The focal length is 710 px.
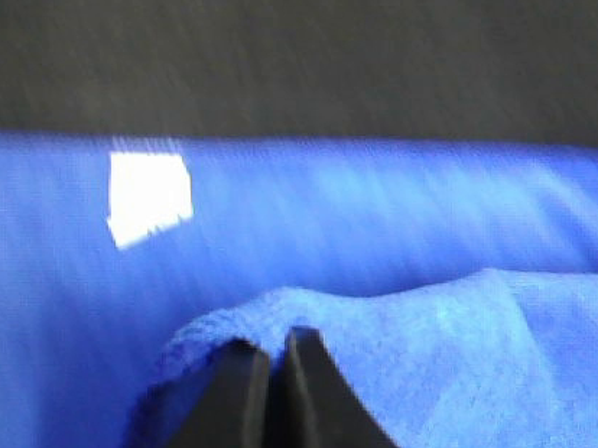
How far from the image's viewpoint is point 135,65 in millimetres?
259

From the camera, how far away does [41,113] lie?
23.6 centimetres

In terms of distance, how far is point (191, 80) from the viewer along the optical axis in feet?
0.882

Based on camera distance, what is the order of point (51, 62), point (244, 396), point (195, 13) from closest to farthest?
point (244, 396) → point (51, 62) → point (195, 13)

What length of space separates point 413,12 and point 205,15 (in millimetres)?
111

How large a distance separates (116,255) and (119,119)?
0.051 metres

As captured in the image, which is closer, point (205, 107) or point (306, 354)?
point (306, 354)

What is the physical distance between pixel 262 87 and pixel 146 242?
8.5 centimetres

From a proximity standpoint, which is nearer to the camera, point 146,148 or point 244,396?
point 244,396

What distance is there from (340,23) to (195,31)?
7.2cm

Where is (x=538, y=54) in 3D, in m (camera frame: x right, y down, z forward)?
(0.124, -0.088, 0.374)

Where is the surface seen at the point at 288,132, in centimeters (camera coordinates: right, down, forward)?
(-0.4, -3.6, 28.0)

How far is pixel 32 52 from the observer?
242mm

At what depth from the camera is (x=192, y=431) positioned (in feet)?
0.280

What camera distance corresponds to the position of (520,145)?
1.129ft

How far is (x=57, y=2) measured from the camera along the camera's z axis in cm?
25.2

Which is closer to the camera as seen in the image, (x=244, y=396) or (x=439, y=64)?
(x=244, y=396)

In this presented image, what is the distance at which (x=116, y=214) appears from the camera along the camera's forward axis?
0.768 ft

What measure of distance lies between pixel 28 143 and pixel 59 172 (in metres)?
0.014

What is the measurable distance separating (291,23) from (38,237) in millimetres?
144

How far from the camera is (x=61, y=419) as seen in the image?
0.207 metres

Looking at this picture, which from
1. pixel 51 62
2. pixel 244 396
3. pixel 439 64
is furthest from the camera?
pixel 439 64

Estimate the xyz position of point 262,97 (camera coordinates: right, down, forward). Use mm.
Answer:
(-15, -50, 282)
